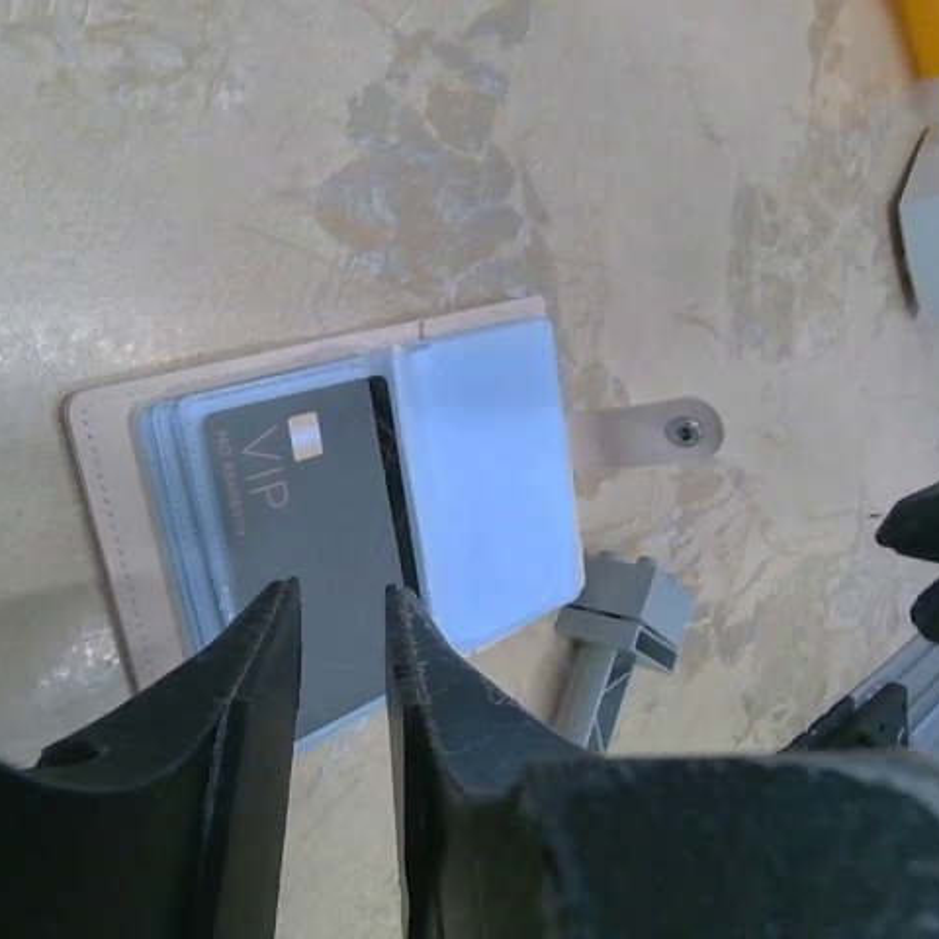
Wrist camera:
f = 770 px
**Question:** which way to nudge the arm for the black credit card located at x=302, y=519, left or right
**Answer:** left

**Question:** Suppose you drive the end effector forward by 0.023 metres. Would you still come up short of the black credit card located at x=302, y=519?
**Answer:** yes

